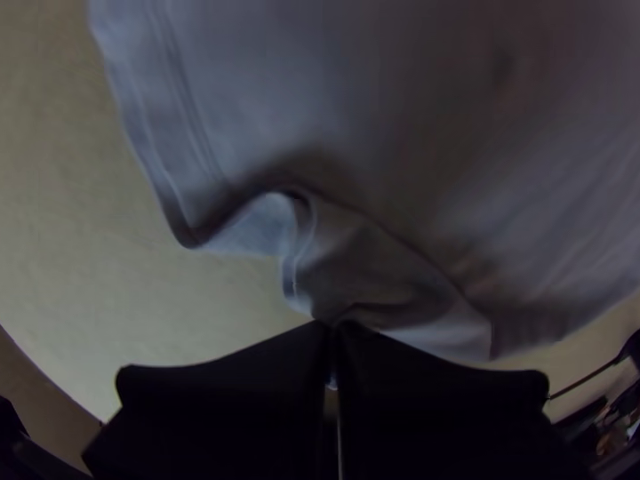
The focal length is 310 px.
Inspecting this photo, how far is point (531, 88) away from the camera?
8.3cm

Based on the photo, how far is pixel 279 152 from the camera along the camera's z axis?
0.323 feet

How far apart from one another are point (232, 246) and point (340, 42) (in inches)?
3.19

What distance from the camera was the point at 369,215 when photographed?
0.108 m

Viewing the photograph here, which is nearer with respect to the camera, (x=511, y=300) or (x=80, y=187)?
(x=80, y=187)

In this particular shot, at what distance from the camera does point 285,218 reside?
105 mm

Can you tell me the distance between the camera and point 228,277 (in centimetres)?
12.6

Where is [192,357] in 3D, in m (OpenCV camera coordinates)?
(-0.074, 0.067, 0.156)

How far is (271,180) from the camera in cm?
10.3

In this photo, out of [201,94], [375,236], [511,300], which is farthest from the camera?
[511,300]

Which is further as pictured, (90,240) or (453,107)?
(90,240)

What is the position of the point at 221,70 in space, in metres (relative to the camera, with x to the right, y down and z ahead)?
(-0.031, -0.054, 0.083)

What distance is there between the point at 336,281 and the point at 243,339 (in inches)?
2.61

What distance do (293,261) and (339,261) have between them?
0.054 feet

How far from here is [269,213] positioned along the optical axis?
0.105 m

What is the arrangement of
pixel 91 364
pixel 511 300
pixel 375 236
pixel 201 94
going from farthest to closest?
pixel 91 364 > pixel 511 300 > pixel 375 236 > pixel 201 94

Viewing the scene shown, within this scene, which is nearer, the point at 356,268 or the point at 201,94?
the point at 201,94

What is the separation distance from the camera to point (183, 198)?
106mm

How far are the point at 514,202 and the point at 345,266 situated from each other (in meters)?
0.074

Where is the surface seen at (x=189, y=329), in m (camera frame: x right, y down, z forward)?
(-0.067, 0.046, 0.144)

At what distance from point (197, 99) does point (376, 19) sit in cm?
6.2

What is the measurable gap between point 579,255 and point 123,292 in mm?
239

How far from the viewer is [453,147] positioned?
0.097m
